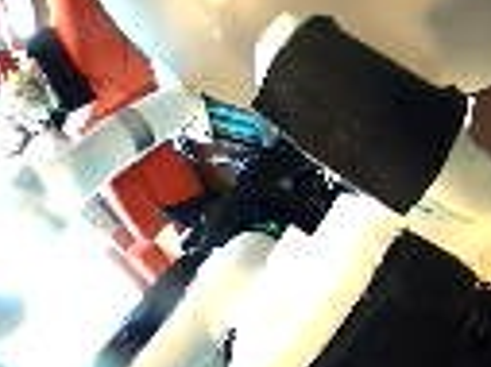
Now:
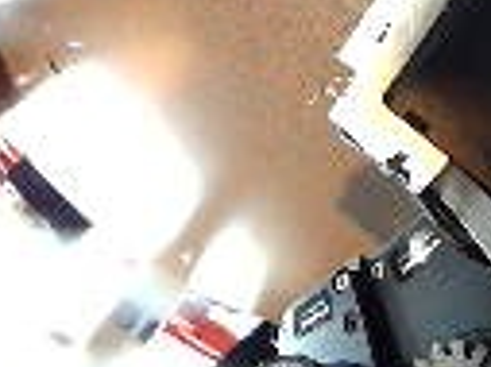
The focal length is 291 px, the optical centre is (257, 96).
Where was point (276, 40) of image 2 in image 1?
out of view
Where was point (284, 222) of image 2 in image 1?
out of view
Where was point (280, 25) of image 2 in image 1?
out of view
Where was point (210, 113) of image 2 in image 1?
out of view
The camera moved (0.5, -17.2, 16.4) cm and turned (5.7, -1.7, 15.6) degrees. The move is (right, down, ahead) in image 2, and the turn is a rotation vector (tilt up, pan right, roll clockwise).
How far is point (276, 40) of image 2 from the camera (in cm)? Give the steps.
Same point in image 1: out of view, so can't triangulate
Depth by eye ~ 7.9 cm
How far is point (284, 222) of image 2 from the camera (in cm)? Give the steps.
Same point in image 1: out of view, so can't triangulate
Depth by eye ~ 12.5 cm
